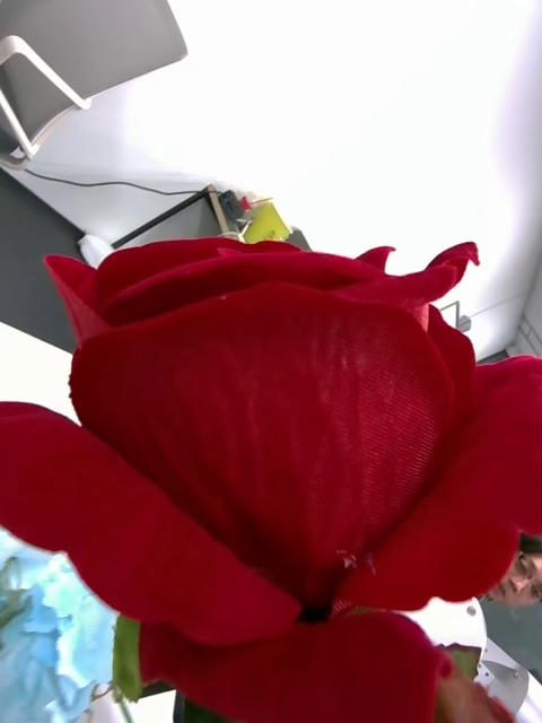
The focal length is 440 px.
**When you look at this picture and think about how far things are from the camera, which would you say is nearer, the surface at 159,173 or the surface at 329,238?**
surface at 159,173

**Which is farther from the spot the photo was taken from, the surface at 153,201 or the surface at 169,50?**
surface at 153,201

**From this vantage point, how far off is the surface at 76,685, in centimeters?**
28

